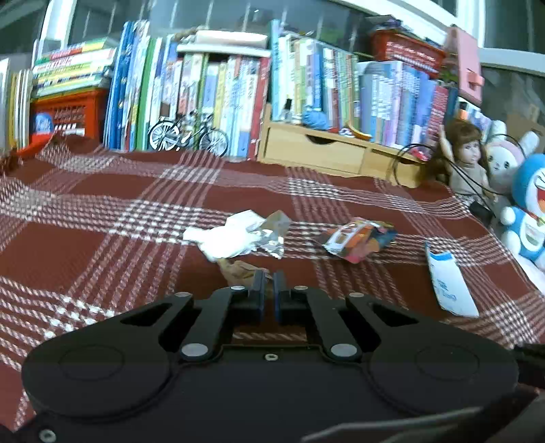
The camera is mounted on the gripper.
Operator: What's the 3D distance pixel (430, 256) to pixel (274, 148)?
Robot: 38.6 centimeters
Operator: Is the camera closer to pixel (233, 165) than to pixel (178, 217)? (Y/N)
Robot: N
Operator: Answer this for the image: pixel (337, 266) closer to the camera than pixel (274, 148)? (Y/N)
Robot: Y
